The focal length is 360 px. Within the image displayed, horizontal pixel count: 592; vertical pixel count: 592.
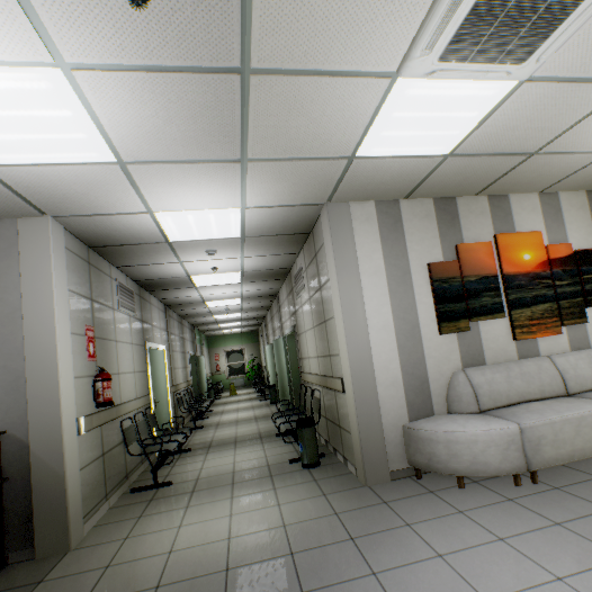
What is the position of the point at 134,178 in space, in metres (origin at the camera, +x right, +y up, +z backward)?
(-1.43, 1.04, -3.35)

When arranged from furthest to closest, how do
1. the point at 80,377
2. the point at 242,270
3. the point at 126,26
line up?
the point at 242,270 → the point at 80,377 → the point at 126,26

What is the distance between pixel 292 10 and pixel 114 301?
4851 millimetres

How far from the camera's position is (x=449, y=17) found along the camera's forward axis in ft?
6.60

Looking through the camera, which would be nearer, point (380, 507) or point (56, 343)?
point (380, 507)

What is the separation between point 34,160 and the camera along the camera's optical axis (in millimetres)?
2934

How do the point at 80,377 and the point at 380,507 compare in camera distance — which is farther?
the point at 80,377

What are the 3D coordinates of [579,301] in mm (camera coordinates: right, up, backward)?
(3765, -77, -4628)

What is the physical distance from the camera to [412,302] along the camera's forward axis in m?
4.35

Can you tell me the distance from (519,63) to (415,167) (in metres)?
1.39

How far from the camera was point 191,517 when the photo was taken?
3721 millimetres

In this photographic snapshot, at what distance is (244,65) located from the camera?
2274 millimetres

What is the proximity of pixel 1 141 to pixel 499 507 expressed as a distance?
4.82 meters

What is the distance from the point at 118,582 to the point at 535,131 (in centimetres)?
520

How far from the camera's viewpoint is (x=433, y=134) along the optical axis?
3.20 metres

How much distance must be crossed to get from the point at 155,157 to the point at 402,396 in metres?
3.49

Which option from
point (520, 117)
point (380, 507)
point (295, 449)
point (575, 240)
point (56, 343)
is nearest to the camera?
point (520, 117)

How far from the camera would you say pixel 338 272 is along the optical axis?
4.24m

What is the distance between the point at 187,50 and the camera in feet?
6.92

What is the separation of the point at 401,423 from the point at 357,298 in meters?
1.54

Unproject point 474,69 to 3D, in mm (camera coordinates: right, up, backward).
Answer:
(1176, 1479, -2405)

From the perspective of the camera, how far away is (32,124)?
2549mm

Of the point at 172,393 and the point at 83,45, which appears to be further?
the point at 172,393
